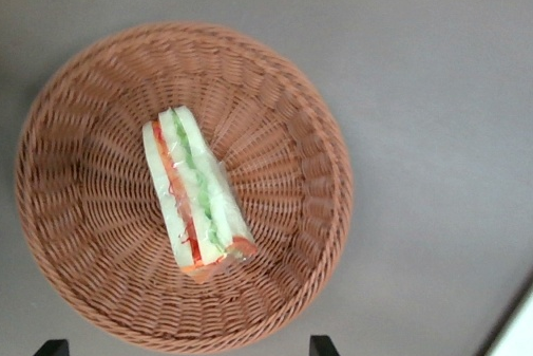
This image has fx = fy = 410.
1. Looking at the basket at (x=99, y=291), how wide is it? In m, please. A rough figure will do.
0.29
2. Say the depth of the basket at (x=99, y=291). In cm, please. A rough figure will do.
40
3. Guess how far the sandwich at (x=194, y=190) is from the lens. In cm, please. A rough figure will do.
31
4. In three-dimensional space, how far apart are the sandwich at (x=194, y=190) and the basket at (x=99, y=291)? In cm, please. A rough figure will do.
17
